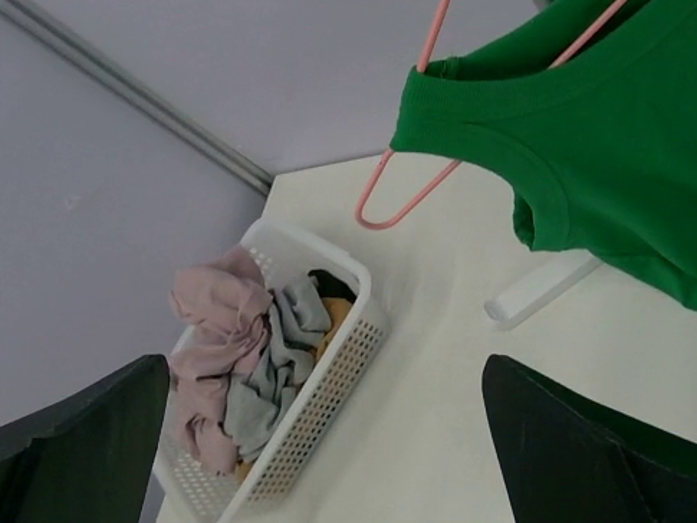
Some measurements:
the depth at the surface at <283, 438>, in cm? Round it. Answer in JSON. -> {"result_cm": 58}
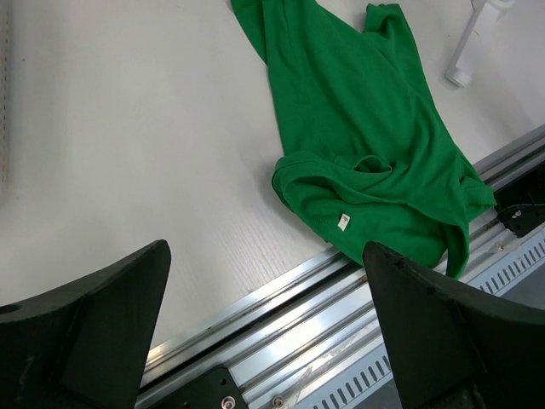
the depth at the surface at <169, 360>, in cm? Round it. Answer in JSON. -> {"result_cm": 34}
